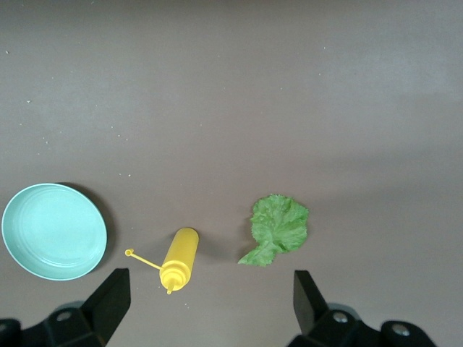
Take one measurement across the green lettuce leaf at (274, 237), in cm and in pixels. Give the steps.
Physical size ≈ 14.3 cm
Opposite edges: (268, 264), (286, 196)
Apparent size = √((286 - 268)² + (264 - 196)²) = 70 px
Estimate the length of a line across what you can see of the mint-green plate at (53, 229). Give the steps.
Physical size ≈ 19.5 cm
Opposite edges: (54, 183), (54, 280)
Apparent size = 280 - 183 = 97 px
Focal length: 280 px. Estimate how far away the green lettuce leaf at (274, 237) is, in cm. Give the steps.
Distance from the camera = focal length · physical size / apparent size = 280 · 14.3 / 70 = 57.2 cm
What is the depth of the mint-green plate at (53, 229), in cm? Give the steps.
Distance from the camera = focal length · physical size / apparent size = 280 · 19.5 / 97 = 56.3 cm
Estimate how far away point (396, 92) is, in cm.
50.8
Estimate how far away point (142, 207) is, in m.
0.549
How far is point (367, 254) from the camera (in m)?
0.568
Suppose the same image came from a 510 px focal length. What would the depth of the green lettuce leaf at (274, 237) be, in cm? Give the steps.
Distance from the camera = focal length · physical size / apparent size = 510 · 14.3 / 70 = 104.2 cm
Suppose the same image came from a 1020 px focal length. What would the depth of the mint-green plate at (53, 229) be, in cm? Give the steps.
Distance from the camera = focal length · physical size / apparent size = 1020 · 19.5 / 97 = 205.1 cm
